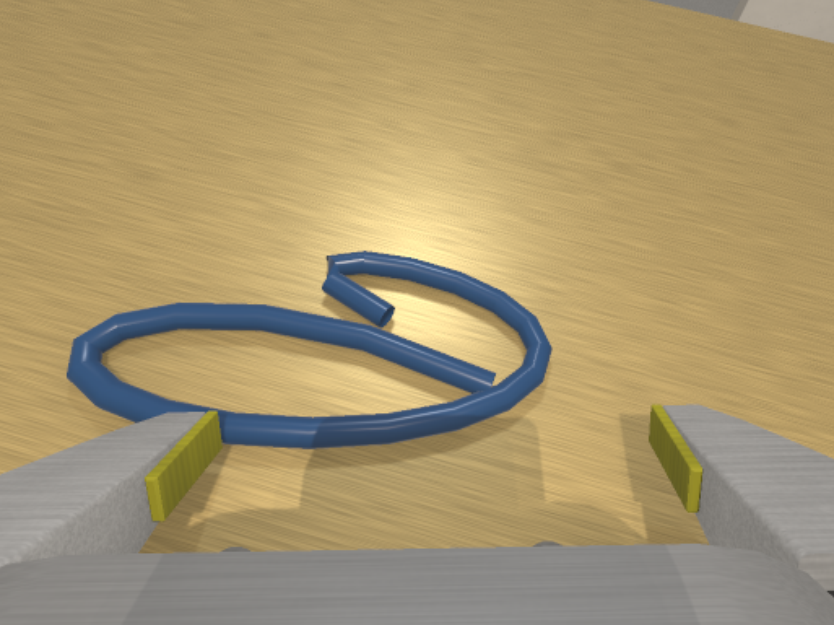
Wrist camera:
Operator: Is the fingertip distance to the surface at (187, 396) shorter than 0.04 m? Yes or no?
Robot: no
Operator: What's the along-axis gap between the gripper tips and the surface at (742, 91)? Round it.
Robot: 0.15 m
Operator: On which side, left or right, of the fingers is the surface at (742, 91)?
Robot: right
